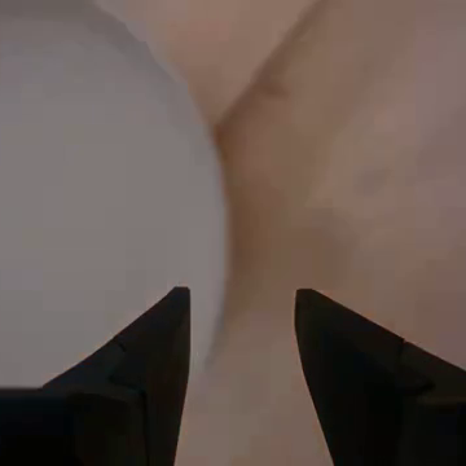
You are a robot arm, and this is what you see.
end effector tip to the beige plate seen at (1,194) distance (m): 0.133
